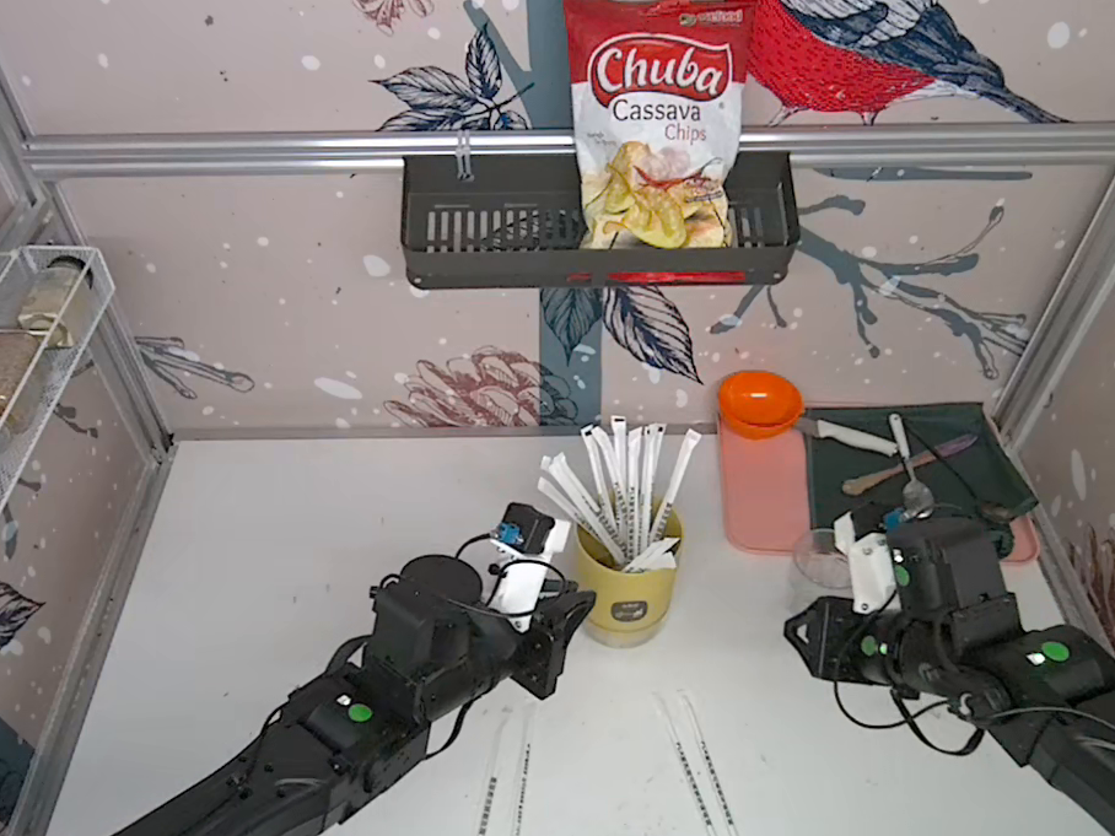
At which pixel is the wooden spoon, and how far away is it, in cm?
(852, 489), 115.2 cm
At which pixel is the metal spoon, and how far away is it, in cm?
(919, 501), 114.6 cm
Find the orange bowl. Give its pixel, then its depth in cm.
(752, 404), 121.4 cm
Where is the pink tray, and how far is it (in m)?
(765, 484), 1.164 m
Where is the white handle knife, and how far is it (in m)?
(824, 427), 1.217 m
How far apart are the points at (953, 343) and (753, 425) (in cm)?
29.9
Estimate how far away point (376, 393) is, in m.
1.237
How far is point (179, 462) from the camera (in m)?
1.223
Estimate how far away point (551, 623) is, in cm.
68.1
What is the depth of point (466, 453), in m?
1.274
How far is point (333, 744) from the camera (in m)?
0.560
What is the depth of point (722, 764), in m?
0.926
